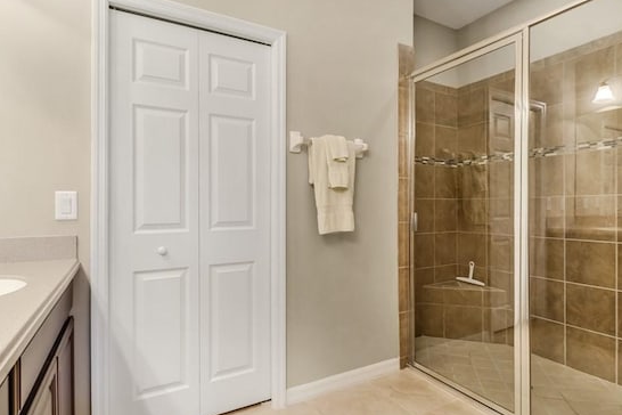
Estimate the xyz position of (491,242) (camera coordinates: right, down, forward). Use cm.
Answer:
(107, 21, 211)

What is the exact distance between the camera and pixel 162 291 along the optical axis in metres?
1.78

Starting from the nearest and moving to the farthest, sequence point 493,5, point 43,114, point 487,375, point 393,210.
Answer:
point 43,114 < point 487,375 < point 393,210 < point 493,5

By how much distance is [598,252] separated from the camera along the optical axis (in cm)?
198

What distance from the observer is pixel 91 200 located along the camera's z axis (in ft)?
5.29

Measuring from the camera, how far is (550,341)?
1.87 metres

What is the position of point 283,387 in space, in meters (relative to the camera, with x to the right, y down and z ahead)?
(-0.15, 0.99, 2.00)

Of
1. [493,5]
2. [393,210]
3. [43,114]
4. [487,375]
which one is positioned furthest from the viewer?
[493,5]

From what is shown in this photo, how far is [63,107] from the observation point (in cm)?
158

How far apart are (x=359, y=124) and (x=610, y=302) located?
5.70 feet

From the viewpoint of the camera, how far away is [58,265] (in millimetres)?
1461

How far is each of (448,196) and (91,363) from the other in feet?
7.11

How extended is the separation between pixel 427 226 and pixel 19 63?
2.28 m

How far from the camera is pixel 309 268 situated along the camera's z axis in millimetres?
2119

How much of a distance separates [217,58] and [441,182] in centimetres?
157

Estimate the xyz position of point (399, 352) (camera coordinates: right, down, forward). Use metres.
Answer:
(0.60, 0.99, 2.43)

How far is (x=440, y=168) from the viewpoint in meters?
2.45

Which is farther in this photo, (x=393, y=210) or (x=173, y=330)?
(x=393, y=210)

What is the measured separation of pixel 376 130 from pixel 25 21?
5.86 feet

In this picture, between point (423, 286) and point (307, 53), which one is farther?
point (423, 286)

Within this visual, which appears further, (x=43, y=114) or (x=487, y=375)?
(x=487, y=375)

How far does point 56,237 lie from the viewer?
1.56 metres

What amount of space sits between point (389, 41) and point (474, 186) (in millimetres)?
1103
